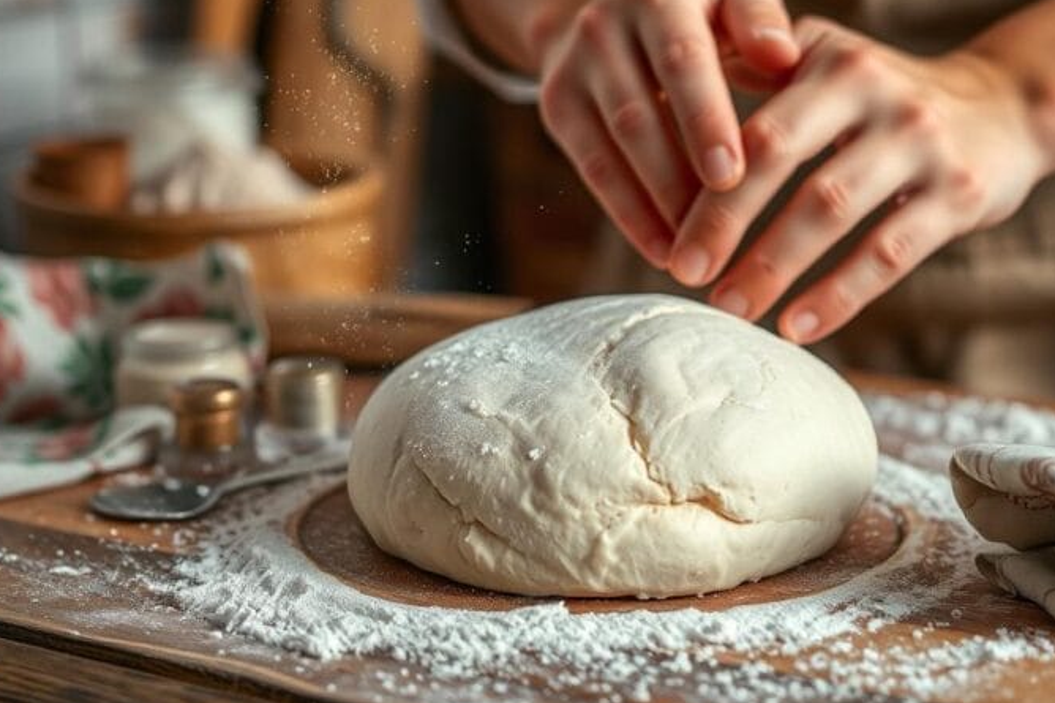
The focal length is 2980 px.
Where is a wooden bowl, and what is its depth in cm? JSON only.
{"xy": [269, 236], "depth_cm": 193.1}
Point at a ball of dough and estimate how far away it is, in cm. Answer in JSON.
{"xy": [611, 452], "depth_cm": 132.2}
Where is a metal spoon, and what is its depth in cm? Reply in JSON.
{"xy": [201, 493], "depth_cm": 144.7}
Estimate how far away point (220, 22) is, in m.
2.343
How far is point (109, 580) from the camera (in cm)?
134.9
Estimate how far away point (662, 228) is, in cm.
145.5
